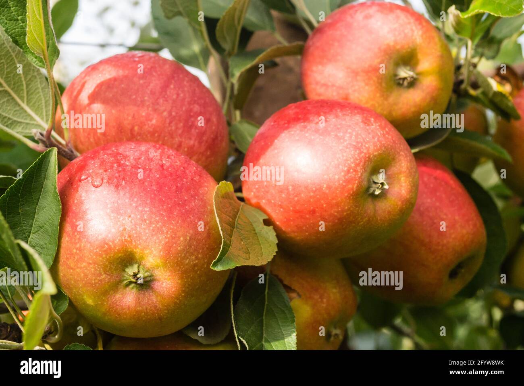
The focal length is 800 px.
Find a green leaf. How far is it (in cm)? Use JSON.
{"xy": [490, 232], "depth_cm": 42.5}
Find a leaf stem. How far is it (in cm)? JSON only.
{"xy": [232, 309], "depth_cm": 31.6}
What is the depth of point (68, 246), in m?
0.290
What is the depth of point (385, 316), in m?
0.548
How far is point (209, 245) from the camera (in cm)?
29.7
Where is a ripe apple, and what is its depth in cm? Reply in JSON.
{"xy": [138, 239], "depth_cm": 28.8}
